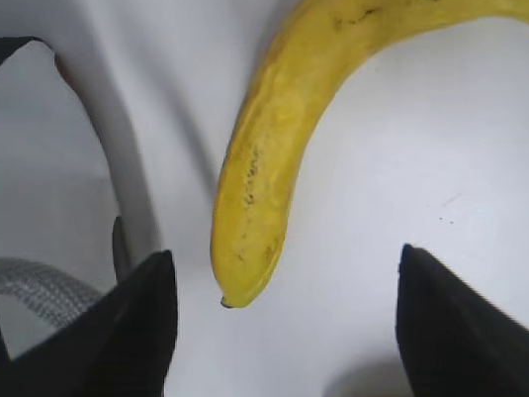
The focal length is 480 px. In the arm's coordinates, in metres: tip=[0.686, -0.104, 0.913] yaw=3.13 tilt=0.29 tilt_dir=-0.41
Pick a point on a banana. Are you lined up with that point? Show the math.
Banana: at (370, 7)
Where the gripper would land: (344, 164)
Error right in the image ≈ 0.010 m
Error up in the image ≈ 0.068 m
Image right, in the arm's axes = (cos(yaw), sin(yaw)) = (cos(3.13), sin(3.13)) = (-1.000, 0.012)
Image up, in the arm's axes = (-sin(yaw), cos(yaw)) = (-0.012, -1.000)
Move = error right · image right + error up · image up = 0.010 · (-1.000, 0.012) + 0.068 · (-0.012, -1.000) = (-0.011, -0.068) m
Target = tip + move = (0.686, -0.104) + (-0.011, -0.068) = (0.675, -0.172) m
Distance to move = √((-0.011)² + (-0.068)²) = 0.069 m
Lined up (within 0.02 m)? 0.069 ≥ 0.02, so no
